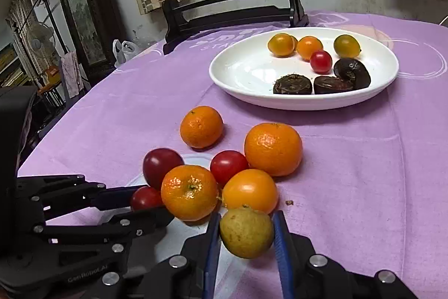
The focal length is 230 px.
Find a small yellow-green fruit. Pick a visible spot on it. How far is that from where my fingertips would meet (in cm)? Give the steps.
Where the fingertips would meet: at (250, 223), depth ≈ 12.9 cm
Small yellow-green fruit: at (246, 232), depth ≈ 10.3 cm
Ahead = object depth - fingertip depth = 10.3 - 12.9 = -2.6 cm
Right of the fingertips ≈ -0.2 cm
Down from the fingertips ≈ -0.3 cm
Total distance = sqrt(ahead^2 + right^2 + down^2) = sqrt((-2.6)^2 + (-0.2)^2 + (-0.3)^2) = 2.6 cm
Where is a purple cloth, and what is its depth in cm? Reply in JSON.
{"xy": [419, 178], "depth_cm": 14.6}
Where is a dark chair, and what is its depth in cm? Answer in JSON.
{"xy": [231, 17], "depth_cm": 48.3}
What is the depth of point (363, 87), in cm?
20.9
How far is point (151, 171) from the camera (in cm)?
17.8
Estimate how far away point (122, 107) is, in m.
0.343
